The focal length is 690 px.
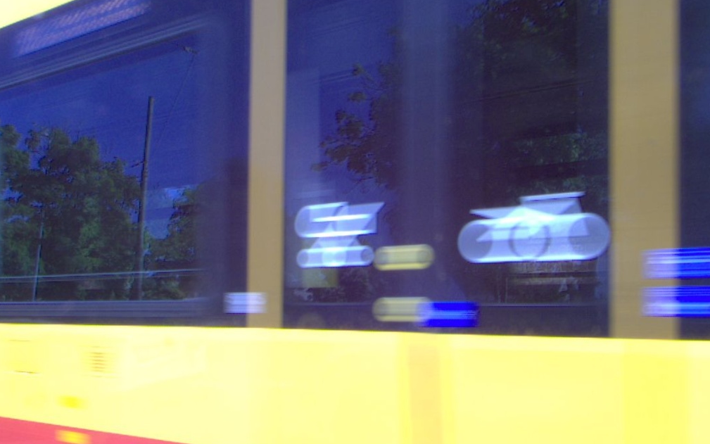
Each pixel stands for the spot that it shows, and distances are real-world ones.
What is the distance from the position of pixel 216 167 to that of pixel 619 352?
1.85 metres

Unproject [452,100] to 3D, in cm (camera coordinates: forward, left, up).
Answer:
(250, -35, 41)

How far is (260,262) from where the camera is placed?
275cm

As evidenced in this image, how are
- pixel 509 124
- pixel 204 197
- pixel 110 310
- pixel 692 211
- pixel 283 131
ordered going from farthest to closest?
1. pixel 283 131
2. pixel 509 124
3. pixel 110 310
4. pixel 204 197
5. pixel 692 211

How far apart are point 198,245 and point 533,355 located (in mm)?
1542

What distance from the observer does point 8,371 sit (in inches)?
150

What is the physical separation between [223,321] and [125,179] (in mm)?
1039

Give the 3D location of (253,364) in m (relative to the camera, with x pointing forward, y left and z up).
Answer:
(2.79, 0.41, -0.56)

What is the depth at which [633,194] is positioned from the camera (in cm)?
203

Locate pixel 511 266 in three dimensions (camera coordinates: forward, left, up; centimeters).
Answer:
(232, -53, -15)

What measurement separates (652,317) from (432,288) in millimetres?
732

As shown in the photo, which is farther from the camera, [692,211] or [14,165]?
[14,165]

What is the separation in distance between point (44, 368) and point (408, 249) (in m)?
2.23

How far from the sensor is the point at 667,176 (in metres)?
1.96

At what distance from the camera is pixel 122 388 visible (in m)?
3.24

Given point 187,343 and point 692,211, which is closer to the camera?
point 692,211

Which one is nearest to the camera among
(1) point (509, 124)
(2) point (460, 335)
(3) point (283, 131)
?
(2) point (460, 335)

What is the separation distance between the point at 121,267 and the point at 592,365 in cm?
238

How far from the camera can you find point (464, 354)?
2.29m

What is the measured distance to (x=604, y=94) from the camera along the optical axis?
2.14 m

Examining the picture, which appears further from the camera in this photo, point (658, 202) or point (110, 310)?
point (110, 310)

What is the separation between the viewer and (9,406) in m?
3.80

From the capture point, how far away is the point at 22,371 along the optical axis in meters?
3.75
